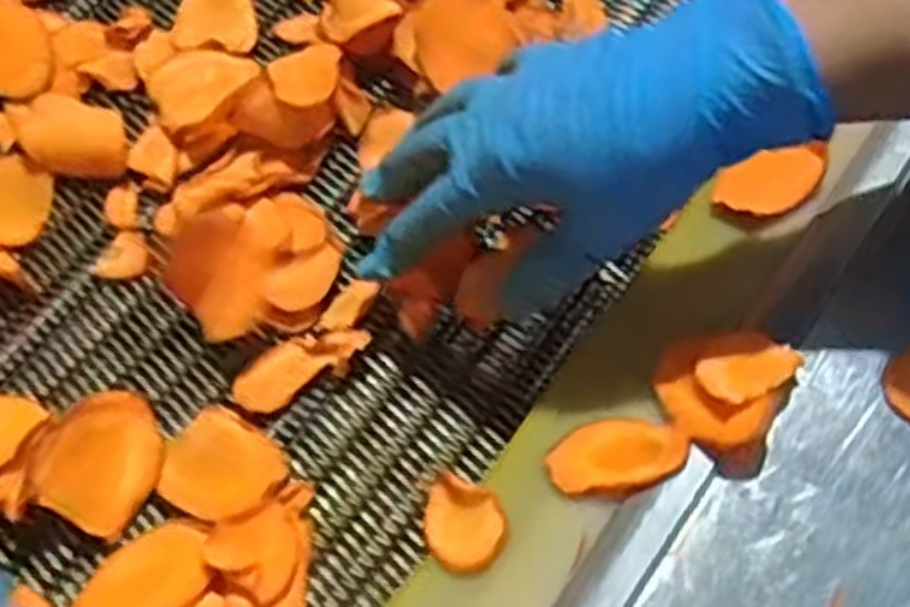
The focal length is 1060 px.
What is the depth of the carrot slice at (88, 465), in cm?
40.6
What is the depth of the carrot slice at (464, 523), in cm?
38.3
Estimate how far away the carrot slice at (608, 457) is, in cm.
37.9
